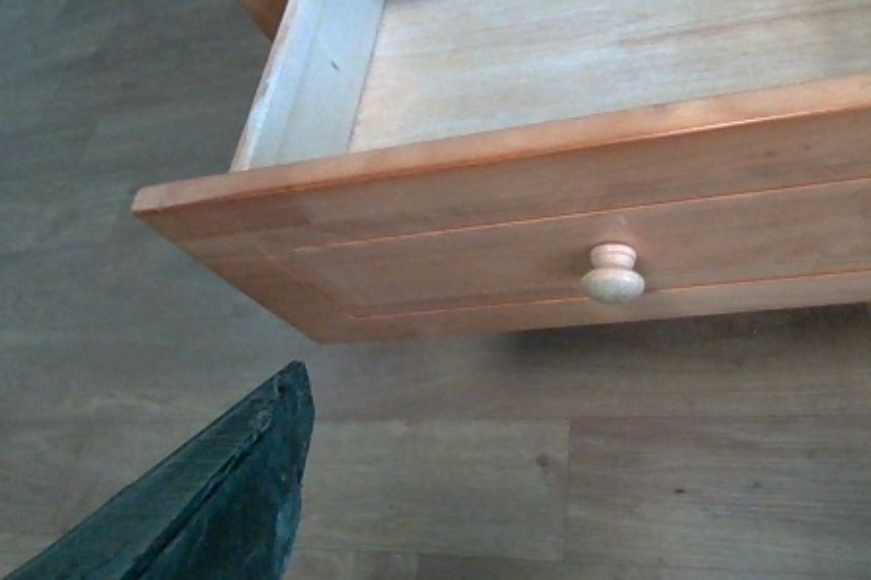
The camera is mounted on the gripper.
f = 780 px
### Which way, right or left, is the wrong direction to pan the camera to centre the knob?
left

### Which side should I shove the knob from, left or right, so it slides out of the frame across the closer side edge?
left

